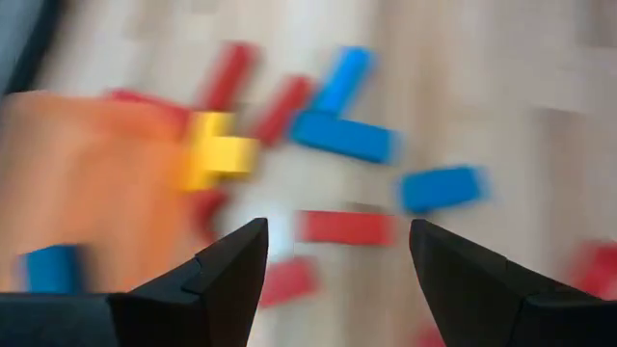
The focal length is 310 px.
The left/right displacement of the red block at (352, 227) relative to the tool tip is 0.9 inches right.
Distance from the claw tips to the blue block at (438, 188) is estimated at 6.5 inches.
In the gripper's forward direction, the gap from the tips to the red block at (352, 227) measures 5.1 inches.
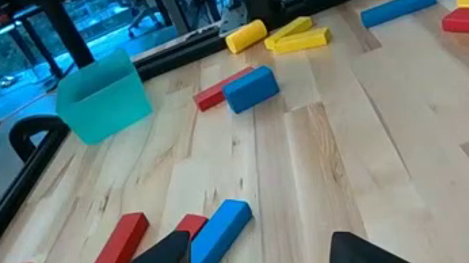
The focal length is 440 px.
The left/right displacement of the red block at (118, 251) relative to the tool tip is 4.0 inches left.
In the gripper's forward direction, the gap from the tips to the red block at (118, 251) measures 9.5 inches.
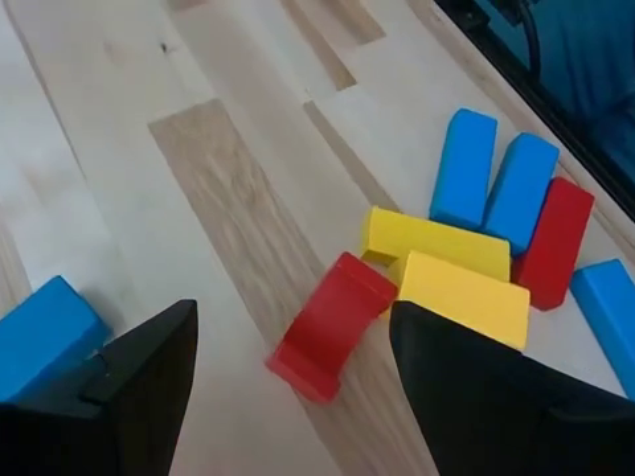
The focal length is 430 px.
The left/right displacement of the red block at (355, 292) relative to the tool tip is 1.4 inches right.
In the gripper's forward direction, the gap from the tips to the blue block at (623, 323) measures 3.5 inches.
